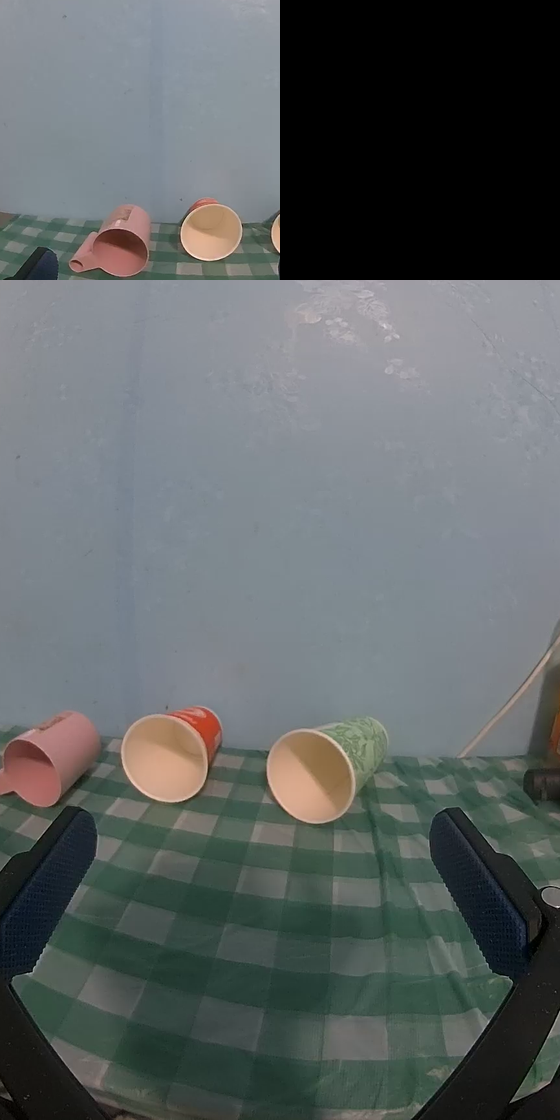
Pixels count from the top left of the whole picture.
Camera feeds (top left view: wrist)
**If you measured from the camera, would the spot at (x=23, y=214) or the pink plastic mug at (x=121, y=247) be closer?**
pink plastic mug at (x=121, y=247)

**What's the 3D distance the pink plastic mug at (x=121, y=247) to the red paper cup at (x=211, y=235) (mm)?**
144

**Can you tell if the red paper cup at (x=211, y=235) is more than 700 millimetres away from the camera? Write 1 for yes and 0 for no.**
0

**The spot at (x=5, y=77) is how far from the camera (mm)?**
468

**What distance separates the spot at (x=94, y=69) from the camera (mm)?**
452

**What's the z-distance of the spot at (x=164, y=215) from the camera (mm)?**
475

**Less than 1000 millimetres between the lens and the spot at (x=202, y=30)? Write 1 for yes and 0 for no.**
1

